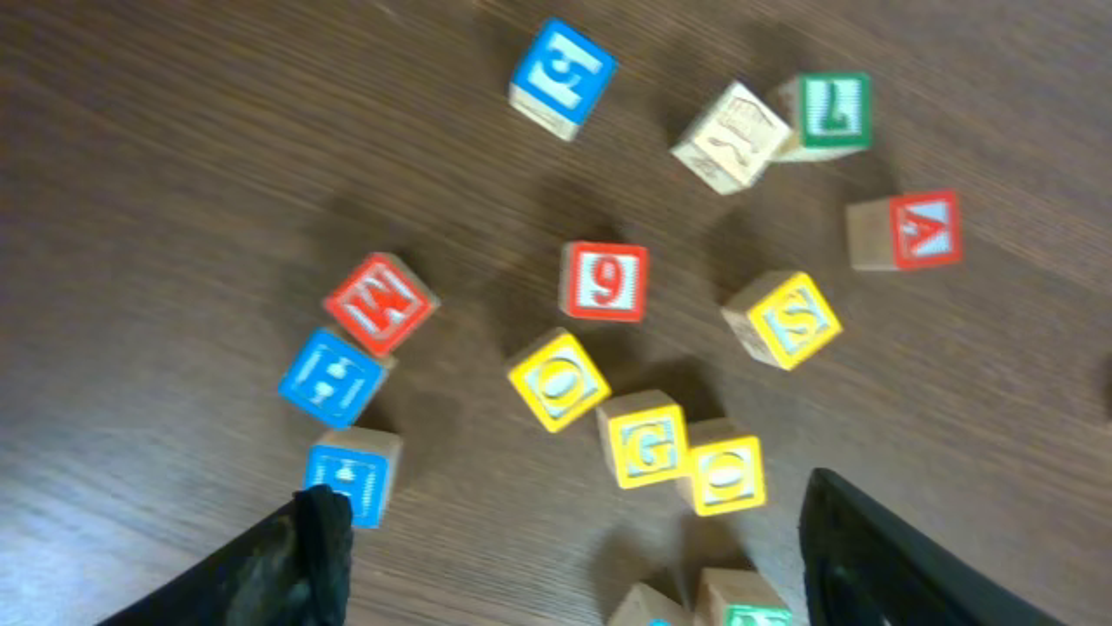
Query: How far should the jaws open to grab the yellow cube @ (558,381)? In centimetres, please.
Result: 3.0 cm
